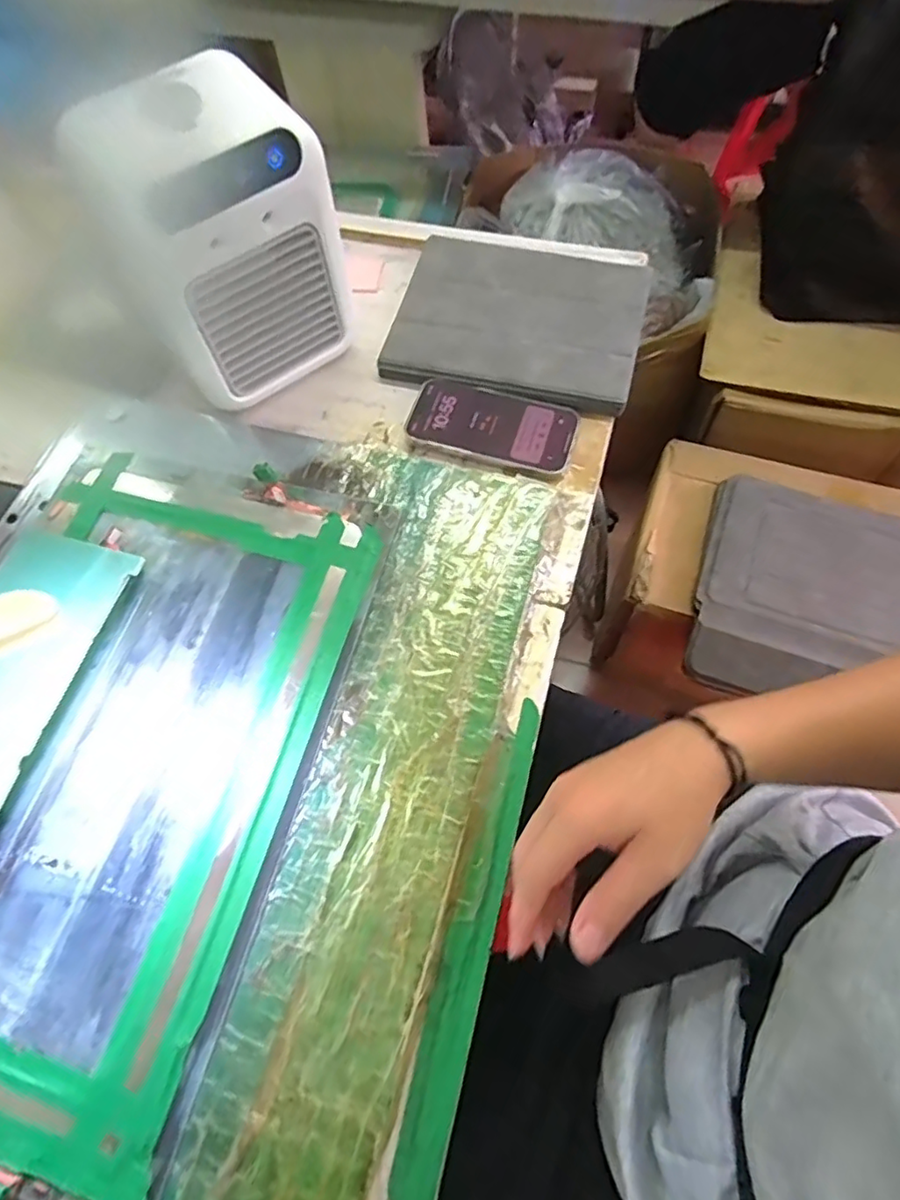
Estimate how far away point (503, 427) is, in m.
0.536
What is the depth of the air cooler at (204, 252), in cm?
48.6
